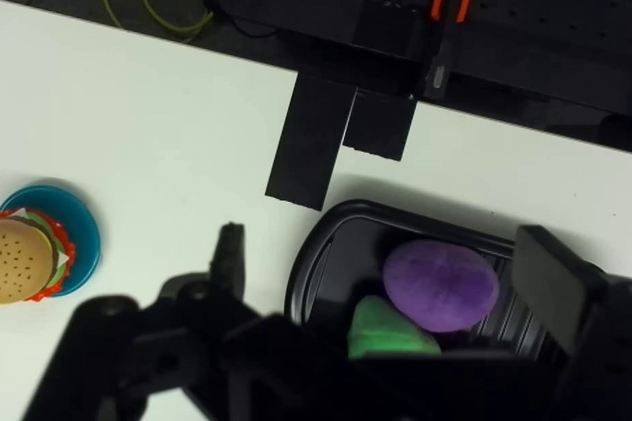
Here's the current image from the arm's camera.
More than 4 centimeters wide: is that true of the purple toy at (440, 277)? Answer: yes
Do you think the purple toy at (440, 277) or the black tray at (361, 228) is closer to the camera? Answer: purple toy
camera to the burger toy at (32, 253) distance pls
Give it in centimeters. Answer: 39.6
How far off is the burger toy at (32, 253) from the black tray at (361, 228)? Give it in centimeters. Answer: 26.6
